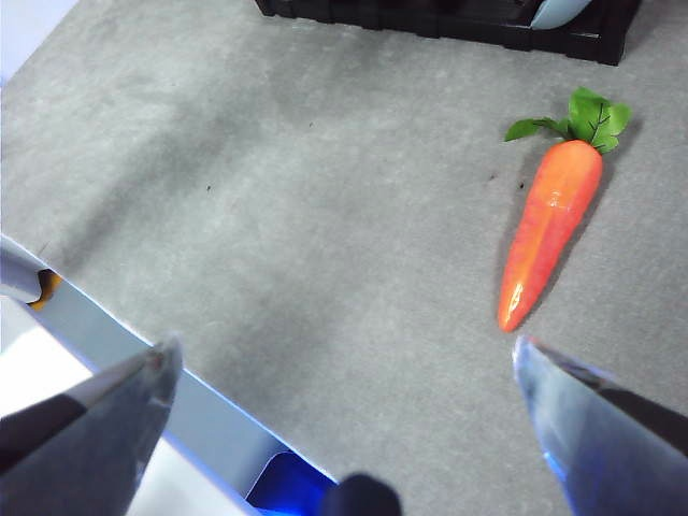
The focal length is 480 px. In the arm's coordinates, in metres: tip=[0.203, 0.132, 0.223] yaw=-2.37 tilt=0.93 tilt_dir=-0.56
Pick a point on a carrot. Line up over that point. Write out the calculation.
Carrot: pixel (548, 230)
Going straight down, the gripper lands at: (449, 459)
Gap right in the image ~ 0.084 m
Gap up in the image ~ 0.136 m
Image right, in the arm's axes = (cos(yaw), sin(yaw)) = (cos(-2.37), sin(-2.37)) = (-0.717, -0.697)
Image up, in the arm's axes = (-sin(yaw), cos(yaw)) = (0.697, -0.717)
Move = gap right * image right + gap up * image up = 0.084 * (-0.717, -0.697) + 0.136 * (0.697, -0.717) = (0.035, -0.156) m
Goal = tip + move = (0.203, 0.132) + (0.035, -0.156) = (0.238, -0.024) m
Length of the move = sqrt(0.035**2 + (-0.156)**2) = 0.160 m
Lined up before the move (within 0.02 m)? 0.160 >= 0.02, so no
